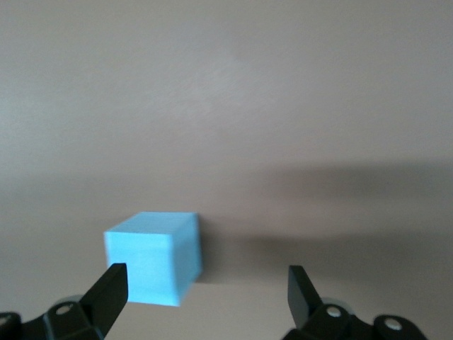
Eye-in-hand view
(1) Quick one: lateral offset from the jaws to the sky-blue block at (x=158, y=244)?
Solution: 4.1 cm to the left
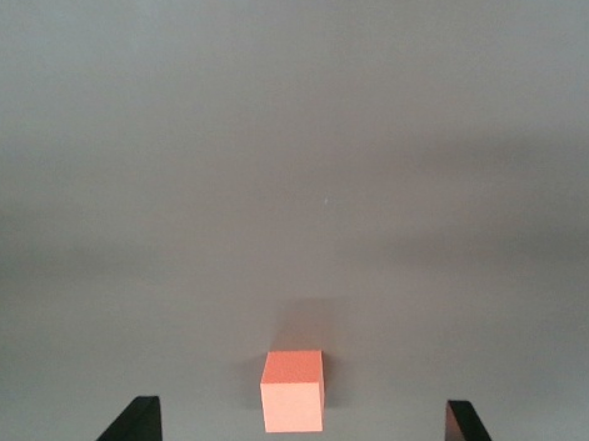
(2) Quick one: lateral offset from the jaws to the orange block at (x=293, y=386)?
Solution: 3.3 cm to the left
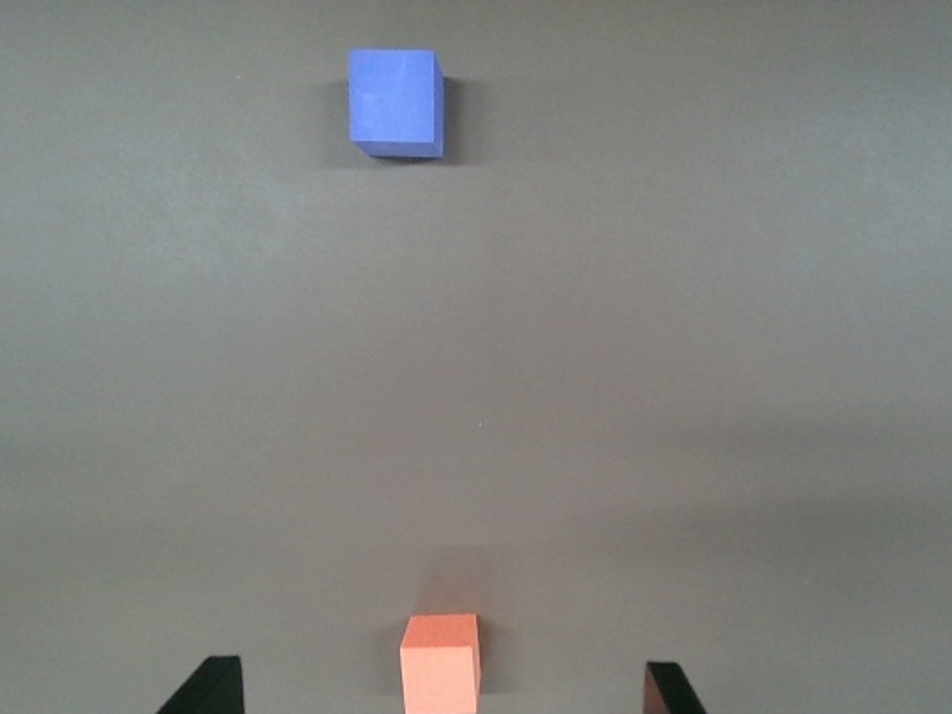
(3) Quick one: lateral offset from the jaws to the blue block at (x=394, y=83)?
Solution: 5.4 cm to the left
